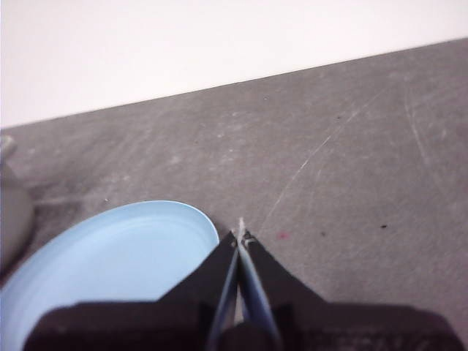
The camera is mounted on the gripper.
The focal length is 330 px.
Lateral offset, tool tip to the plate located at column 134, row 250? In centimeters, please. left by 10.6
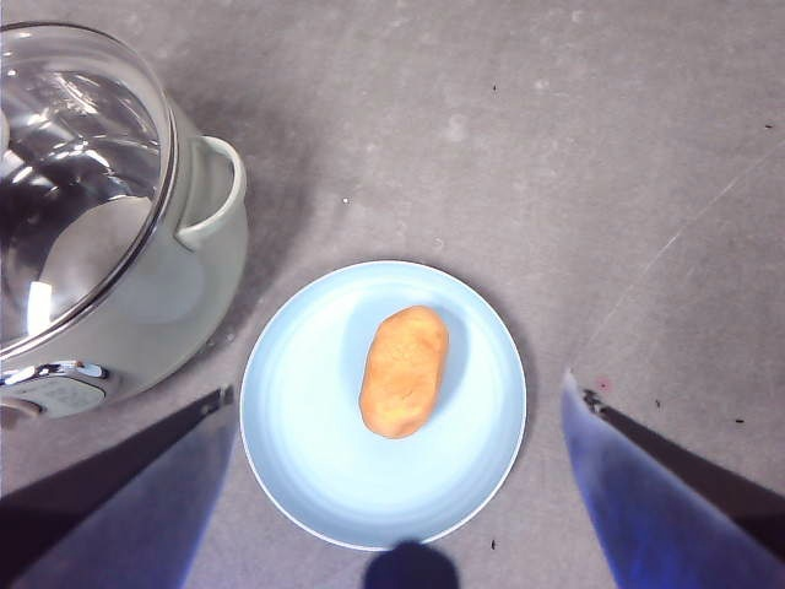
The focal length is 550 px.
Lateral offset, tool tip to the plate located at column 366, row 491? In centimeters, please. left by 2.5
